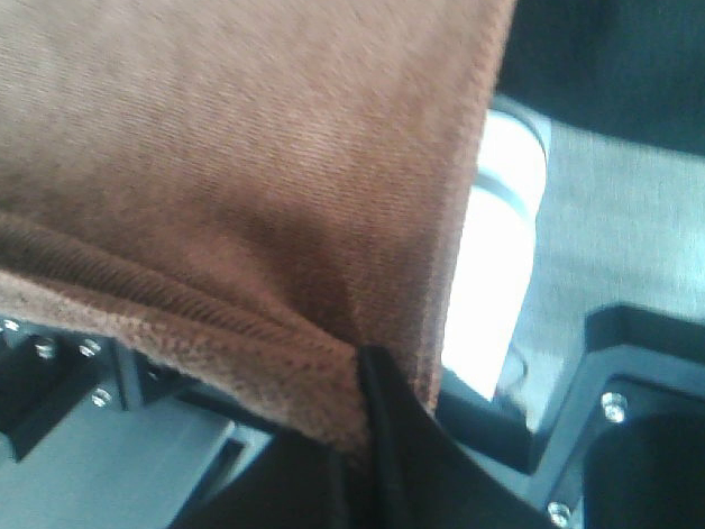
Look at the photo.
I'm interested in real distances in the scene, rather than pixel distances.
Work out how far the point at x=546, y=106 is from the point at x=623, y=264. 103.7 cm
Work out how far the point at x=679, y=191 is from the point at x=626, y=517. 99.2 cm
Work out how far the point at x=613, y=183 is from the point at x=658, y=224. 11.8 cm
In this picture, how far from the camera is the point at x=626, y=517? 19.4 cm
